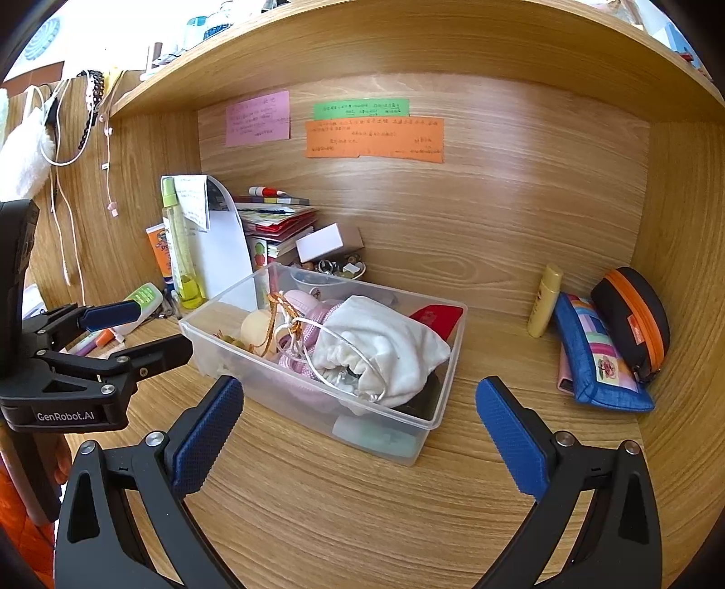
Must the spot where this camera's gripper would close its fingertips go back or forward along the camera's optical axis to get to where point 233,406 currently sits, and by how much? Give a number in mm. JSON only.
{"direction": "back", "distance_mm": 34}

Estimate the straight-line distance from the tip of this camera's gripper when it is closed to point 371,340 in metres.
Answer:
0.077

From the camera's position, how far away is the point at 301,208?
37.8 centimetres

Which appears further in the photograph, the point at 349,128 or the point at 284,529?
the point at 349,128

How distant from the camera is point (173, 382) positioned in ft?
0.891

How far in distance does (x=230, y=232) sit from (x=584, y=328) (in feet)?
1.528

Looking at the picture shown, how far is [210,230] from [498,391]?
1.359ft

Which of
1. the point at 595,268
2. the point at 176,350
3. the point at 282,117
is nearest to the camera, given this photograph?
the point at 176,350

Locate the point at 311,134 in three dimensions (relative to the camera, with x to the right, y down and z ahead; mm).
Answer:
(-72, -258, 374)

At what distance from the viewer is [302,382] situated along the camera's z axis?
192 mm

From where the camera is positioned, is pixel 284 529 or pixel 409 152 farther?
pixel 409 152

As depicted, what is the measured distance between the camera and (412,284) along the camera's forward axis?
42.9cm

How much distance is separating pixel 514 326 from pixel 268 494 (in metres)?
0.375

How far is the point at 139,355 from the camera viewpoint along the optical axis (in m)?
0.111

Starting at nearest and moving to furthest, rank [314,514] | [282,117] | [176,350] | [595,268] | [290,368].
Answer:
[176,350]
[314,514]
[290,368]
[595,268]
[282,117]

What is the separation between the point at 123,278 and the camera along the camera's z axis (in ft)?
1.186

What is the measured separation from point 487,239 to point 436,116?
0.185 meters

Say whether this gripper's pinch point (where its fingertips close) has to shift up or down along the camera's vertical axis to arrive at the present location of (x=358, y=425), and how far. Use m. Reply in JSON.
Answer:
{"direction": "down", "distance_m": 0.054}

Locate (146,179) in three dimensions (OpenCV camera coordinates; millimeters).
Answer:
(-377, -218, 359)

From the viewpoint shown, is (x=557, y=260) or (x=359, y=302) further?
(x=557, y=260)

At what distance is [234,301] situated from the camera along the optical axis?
1.020 ft

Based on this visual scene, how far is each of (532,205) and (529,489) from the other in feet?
1.190

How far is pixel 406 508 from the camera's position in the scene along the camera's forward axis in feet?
0.550

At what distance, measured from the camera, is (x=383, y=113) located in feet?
1.056

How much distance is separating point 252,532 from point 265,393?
0.126 m

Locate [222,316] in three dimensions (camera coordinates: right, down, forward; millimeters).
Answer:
(-156, 17, 296)

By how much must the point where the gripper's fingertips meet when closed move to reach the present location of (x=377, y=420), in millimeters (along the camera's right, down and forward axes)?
(12, 43, 47)
